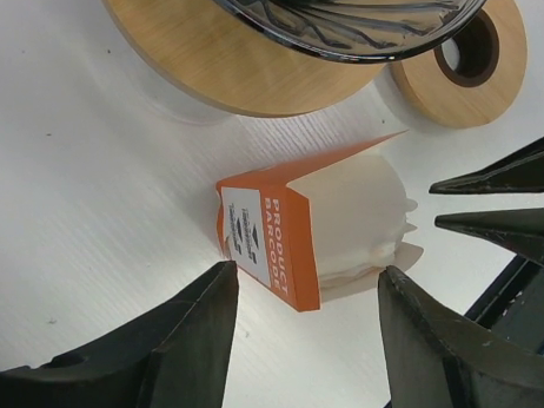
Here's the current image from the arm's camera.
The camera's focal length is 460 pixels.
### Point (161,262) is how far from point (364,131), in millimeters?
approximately 169 mm

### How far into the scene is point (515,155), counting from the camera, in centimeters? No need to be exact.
approximately 25 cm

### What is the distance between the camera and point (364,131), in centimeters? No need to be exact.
approximately 34 cm

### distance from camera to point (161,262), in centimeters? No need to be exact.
approximately 29 cm

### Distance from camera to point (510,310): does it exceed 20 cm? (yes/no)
yes

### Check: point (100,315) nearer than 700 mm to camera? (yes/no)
yes

